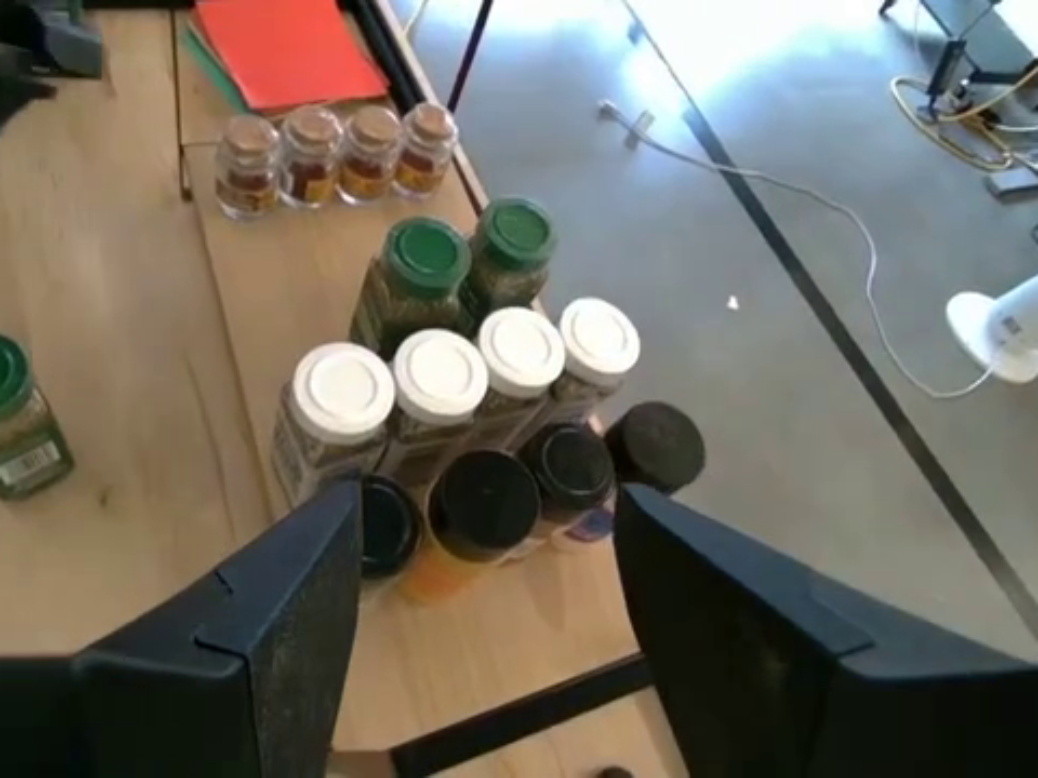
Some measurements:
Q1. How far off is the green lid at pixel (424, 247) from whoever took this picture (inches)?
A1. 13.8 inches.

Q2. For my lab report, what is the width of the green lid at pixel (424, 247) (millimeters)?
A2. 43 millimeters.

